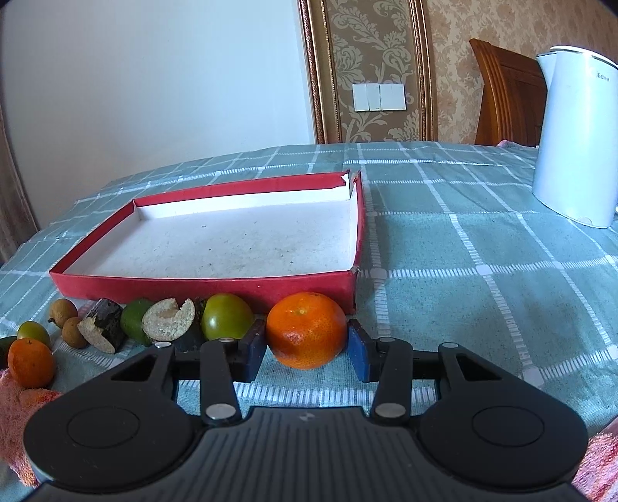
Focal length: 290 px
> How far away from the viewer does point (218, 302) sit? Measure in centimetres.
Approximately 16.3 centimeters.
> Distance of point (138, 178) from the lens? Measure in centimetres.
Approximately 64.5 centimeters.
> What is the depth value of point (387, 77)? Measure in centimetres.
Approximately 74.4 centimeters.
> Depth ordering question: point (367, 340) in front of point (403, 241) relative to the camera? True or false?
True.
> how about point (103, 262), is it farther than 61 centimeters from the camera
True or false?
False.
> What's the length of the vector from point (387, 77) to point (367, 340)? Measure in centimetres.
Approximately 90.0 centimeters.
